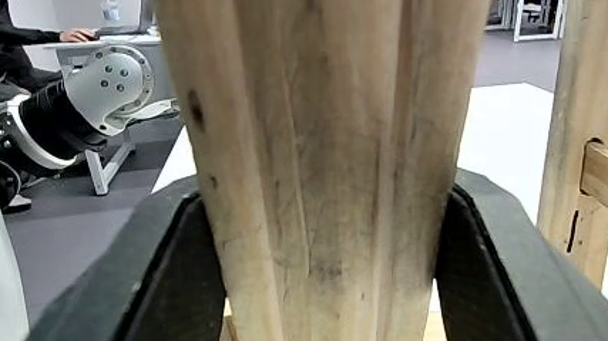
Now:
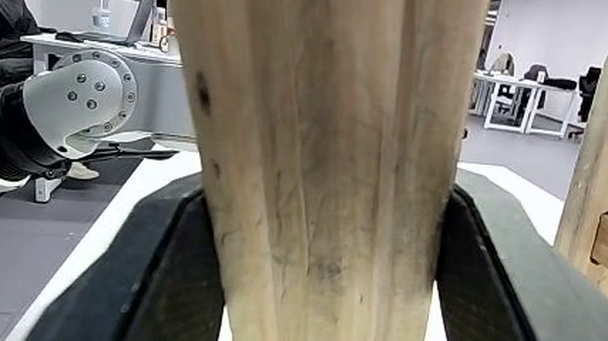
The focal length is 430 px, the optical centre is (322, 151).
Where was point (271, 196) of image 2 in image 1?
moved
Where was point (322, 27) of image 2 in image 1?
moved
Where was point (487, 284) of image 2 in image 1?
on the gripper
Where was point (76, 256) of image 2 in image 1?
hidden
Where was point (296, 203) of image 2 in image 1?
moved
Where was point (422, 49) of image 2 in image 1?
moved
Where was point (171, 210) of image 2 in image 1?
on the gripper
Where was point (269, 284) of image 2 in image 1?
moved
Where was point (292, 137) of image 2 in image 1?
moved
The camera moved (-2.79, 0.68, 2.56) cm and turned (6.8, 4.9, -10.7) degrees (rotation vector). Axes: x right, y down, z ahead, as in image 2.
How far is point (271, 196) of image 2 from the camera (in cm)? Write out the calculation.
Same point in image 1: it moved, so can't triangulate
Estimated depth ≈ 7.2 cm
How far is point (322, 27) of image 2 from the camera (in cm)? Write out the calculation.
Same point in image 1: it moved, so can't triangulate
Estimated depth ≈ 6.2 cm
